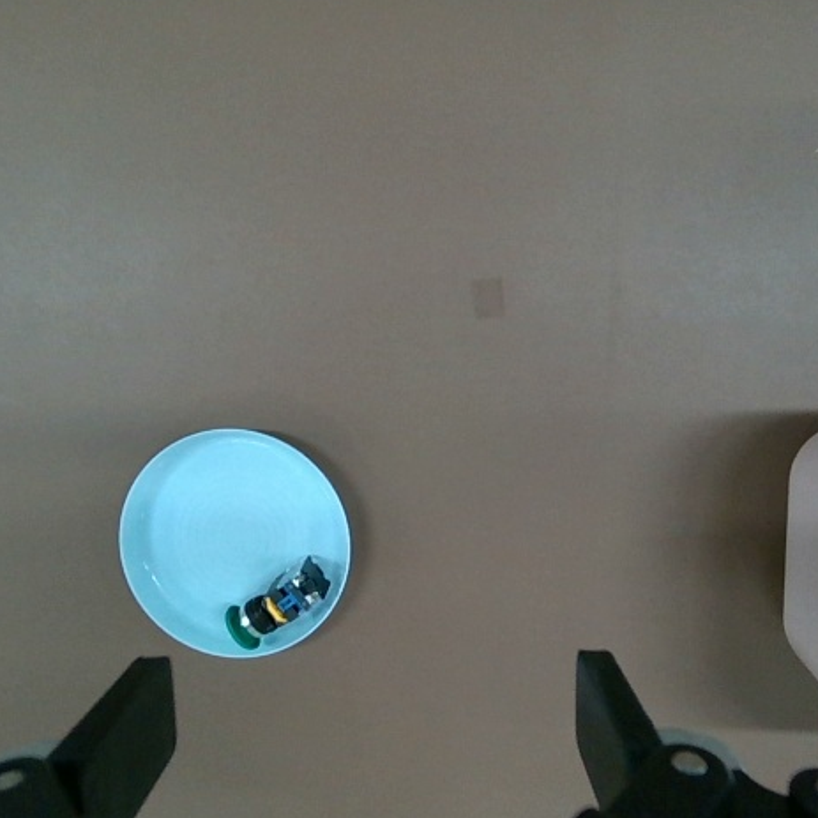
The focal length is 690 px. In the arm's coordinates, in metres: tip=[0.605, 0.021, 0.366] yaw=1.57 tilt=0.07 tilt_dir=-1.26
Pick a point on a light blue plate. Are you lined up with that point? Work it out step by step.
Light blue plate: at (230, 507)
Going straight down, the gripper lands at: (440, 436)
Offset right in the image ≈ -0.169 m
Offset up in the image ≈ -0.055 m
Image right, in the arm's axes = (cos(yaw), sin(yaw)) = (cos(1.57), sin(1.57)) = (0.001, 1.000)
Image up, in the arm's axes = (-sin(yaw), cos(yaw)) = (-1.000, 0.001)
Move = offset right × image right + offset up × image up = -0.169 × (0.001, 1.000) + (-0.055) × (-1.000, 0.001) = (0.055, -0.169) m
Target = tip + move = (0.605, 0.021) + (0.055, -0.169) = (0.660, -0.148) m
Length of the move = √(0.055² + (-0.169)²) = 0.178 m
Lined up (within 0.02 m)? 0.178 ≥ 0.02, so no
